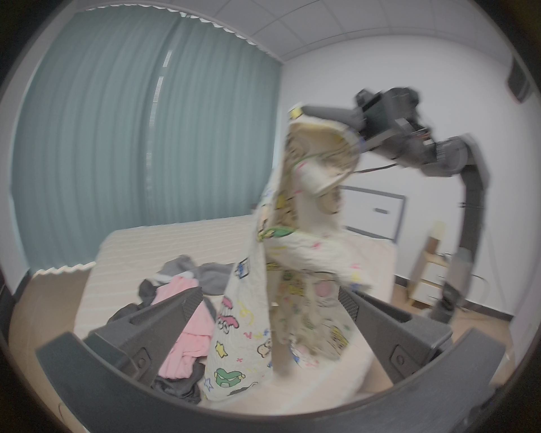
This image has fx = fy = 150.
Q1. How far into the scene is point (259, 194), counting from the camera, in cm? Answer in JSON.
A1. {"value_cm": 219.4}

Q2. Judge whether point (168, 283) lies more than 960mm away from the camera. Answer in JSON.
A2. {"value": false}

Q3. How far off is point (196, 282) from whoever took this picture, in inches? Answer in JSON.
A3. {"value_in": 17.1}

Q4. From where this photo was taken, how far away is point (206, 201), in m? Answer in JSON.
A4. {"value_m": 1.591}

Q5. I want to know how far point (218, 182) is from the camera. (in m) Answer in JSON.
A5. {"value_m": 1.650}

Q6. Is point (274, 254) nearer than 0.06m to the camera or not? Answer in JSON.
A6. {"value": false}

